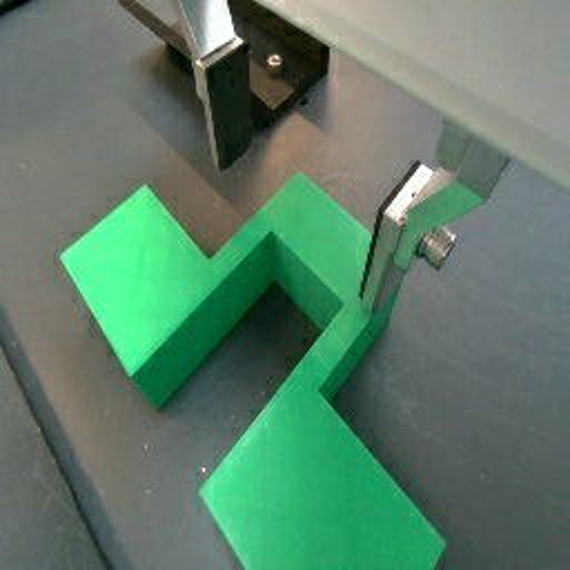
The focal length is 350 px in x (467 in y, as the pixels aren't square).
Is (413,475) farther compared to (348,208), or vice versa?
(348,208)

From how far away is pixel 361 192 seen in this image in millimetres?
198

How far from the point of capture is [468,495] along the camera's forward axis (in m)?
0.131

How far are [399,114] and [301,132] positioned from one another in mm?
65

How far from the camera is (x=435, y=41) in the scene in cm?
6.1

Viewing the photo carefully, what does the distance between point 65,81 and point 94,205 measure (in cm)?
11.4

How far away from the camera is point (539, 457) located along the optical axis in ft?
0.442

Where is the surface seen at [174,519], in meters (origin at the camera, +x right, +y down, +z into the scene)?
(-0.040, 0.068, 0.132)

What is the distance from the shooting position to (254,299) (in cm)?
16.9

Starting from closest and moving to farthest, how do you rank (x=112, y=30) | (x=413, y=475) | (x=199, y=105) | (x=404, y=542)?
(x=404, y=542), (x=413, y=475), (x=199, y=105), (x=112, y=30)

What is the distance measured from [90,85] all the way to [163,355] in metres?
0.206

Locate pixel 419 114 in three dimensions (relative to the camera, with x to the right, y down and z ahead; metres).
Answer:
(0.092, -0.083, 0.224)

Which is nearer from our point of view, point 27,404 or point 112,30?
point 27,404

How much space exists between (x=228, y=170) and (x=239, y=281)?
0.265 feet

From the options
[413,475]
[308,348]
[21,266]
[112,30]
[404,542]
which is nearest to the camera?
[404,542]

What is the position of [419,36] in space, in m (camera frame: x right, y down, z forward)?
(0.026, -0.034, 0.063)

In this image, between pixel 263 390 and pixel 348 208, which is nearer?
pixel 263 390

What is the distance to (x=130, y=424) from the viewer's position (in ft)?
0.490

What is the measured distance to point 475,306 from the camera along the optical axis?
6.47 inches

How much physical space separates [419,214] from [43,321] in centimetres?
17.7

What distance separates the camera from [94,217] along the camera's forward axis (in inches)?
7.93

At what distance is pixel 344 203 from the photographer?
0.195 meters

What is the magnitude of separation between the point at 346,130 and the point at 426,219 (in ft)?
0.428
